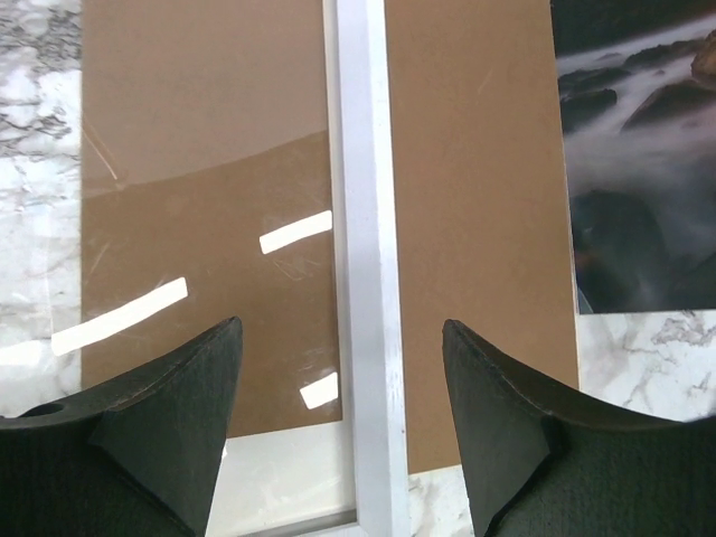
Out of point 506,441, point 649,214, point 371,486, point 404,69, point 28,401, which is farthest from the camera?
point 649,214

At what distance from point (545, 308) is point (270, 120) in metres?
0.218

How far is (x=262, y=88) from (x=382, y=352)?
159mm

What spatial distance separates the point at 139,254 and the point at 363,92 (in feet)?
0.475

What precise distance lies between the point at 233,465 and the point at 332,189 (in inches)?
6.22

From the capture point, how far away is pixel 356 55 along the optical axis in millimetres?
244

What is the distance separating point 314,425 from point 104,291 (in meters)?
0.127

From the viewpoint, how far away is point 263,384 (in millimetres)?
232

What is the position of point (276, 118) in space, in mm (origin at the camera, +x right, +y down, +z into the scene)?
(-47, -87, 245)

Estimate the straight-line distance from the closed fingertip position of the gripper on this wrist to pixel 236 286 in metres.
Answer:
0.102

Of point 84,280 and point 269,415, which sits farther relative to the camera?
point 269,415

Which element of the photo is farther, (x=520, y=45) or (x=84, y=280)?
(x=520, y=45)

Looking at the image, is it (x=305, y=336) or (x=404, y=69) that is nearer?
(x=305, y=336)

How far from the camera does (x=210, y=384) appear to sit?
118mm

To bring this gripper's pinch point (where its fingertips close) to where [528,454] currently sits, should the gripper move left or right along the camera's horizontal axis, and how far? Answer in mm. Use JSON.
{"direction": "right", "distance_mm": 35}

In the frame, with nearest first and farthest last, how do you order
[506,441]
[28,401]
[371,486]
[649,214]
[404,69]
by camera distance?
[506,441] < [28,401] < [371,486] < [404,69] < [649,214]

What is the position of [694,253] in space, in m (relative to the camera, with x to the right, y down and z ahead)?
(0.217, -0.013, 0.283)

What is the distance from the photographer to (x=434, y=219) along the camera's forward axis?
0.903 feet

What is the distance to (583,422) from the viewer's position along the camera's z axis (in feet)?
0.211

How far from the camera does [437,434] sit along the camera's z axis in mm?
267

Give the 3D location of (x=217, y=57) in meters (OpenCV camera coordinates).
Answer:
(-0.078, -0.117, 0.236)

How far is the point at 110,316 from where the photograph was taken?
21.0 centimetres

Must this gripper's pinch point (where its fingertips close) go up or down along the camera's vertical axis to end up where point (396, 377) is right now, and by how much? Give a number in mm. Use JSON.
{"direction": "down", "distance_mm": 36}

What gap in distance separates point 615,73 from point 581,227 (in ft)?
0.371

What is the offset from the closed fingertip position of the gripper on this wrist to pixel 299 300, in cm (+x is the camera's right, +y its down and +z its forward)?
(-2.8, -0.4, 9.3)

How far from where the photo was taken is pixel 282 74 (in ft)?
0.813

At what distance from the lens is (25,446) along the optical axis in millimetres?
53
